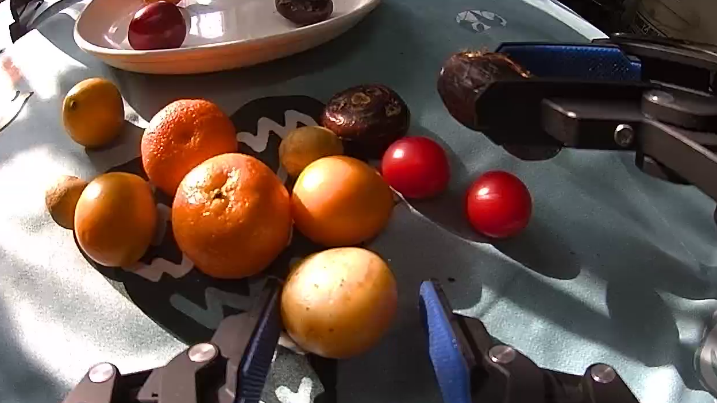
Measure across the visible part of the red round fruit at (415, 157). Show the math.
Actual size ≈ 2.8 cm
Edge pixels: (415, 136), (415, 198)
Size in the image = 198 - 136 = 62 px
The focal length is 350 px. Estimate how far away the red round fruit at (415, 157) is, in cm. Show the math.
Distance from the camera = focal length * actual size / size in the image = 350 * 2.8 / 62 = 15.8 cm
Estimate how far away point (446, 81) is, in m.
0.102
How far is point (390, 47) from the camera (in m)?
0.238
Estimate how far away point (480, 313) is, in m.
0.133
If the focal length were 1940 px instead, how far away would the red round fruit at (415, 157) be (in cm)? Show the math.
Distance from the camera = focal length * actual size / size in the image = 1940 * 2.8 / 62 = 87.6 cm
